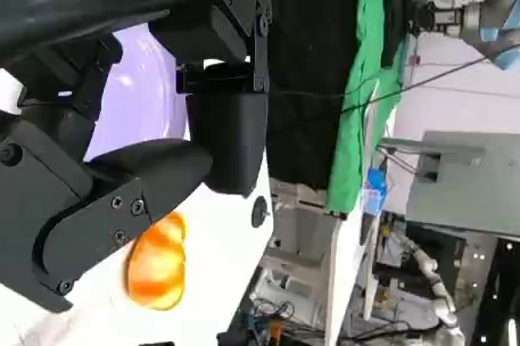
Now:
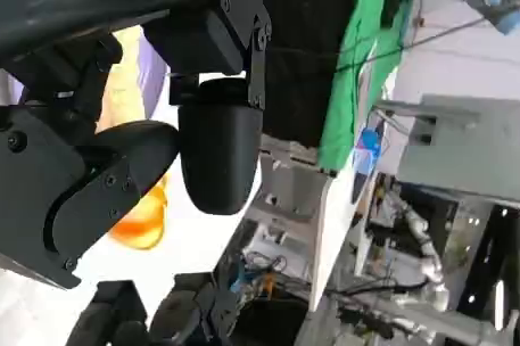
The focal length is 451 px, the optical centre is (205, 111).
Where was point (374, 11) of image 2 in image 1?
[376, 52]
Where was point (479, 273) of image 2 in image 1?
[489, 312]
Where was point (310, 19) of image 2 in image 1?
[313, 62]
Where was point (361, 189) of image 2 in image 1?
[368, 229]
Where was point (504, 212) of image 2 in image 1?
[509, 246]
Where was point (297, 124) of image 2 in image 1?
[304, 166]
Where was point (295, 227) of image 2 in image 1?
[302, 271]
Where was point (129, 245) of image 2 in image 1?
[149, 306]
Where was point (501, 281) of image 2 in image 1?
[512, 320]
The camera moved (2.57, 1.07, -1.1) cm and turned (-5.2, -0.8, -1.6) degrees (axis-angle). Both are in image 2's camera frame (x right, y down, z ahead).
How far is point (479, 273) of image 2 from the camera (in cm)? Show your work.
Match in image 1: (489, 312)
Lens distortion: too large to triangulate
Depth ≈ 414.6 cm
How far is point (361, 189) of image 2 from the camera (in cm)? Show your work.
Match in image 1: (368, 229)
Lens distortion: small
Corrected for the turn = (368, 229) rotated by (5.2, 0.8, 1.6) degrees = (369, 191)
Disparity in x = 369 - 361 = 8 px, too small to triangulate
Depth ≈ 156.1 cm
